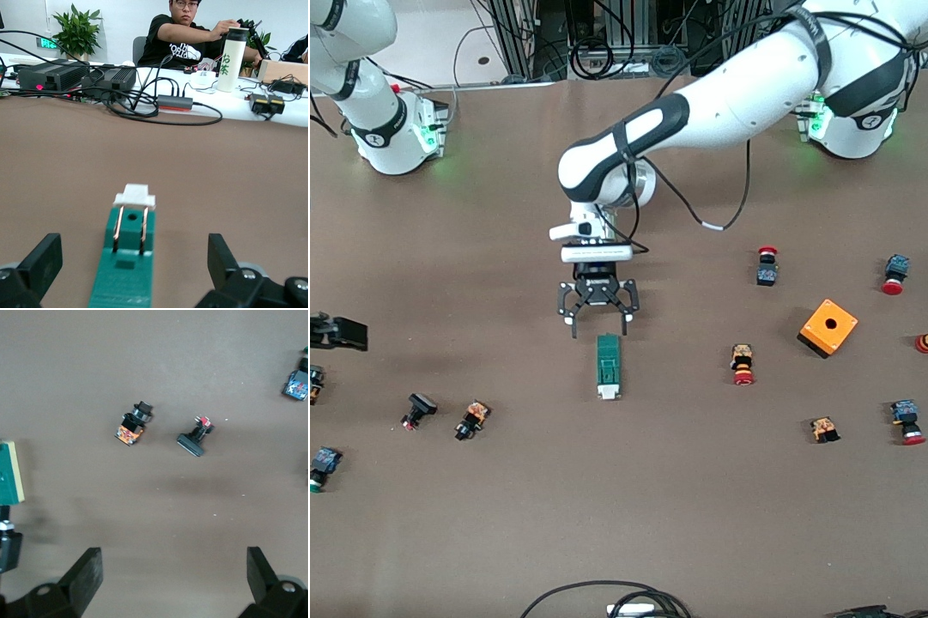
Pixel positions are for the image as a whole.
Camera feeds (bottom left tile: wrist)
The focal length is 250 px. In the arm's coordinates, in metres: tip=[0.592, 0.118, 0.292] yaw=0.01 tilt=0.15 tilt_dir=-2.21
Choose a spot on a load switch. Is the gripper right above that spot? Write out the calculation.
Load switch: pixel (3, 473)
Where the gripper would land: (198, 459)
Gap right in the image ≈ -0.359 m
Gap up in the image ≈ -0.022 m
Image right, in the arm's axes = (cos(yaw), sin(yaw)) = (cos(0.01), sin(0.01)) = (1.000, 0.010)
Image up, in the arm's axes = (-sin(yaw), cos(yaw)) = (-0.010, 1.000)
Move = gap right * image right + gap up * image up = -0.359 * (1.000, 0.010) + (-0.022) * (-0.010, 1.000) = (-0.359, -0.026) m
Goal = tip + move = (0.592, 0.118) + (-0.359, -0.026) = (0.233, 0.092) m
Length of the move = sqrt((-0.359)^2 + (-0.026)^2) = 0.360 m
Lined up (within 0.02 m)? 0.360 >= 0.02, so no
